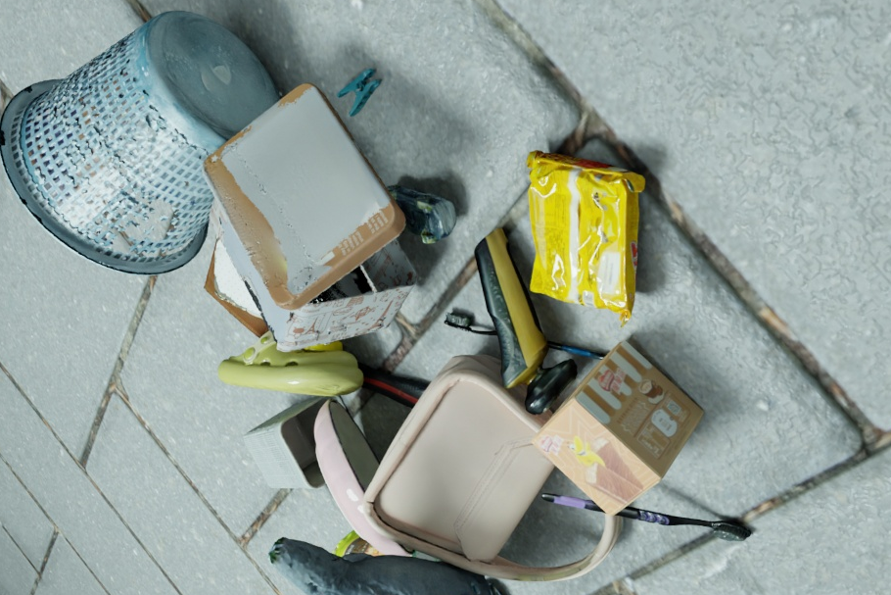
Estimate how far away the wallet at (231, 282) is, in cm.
105.7
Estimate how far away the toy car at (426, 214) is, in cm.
83.4
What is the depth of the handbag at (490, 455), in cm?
86.3
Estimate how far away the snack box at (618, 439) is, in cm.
75.4
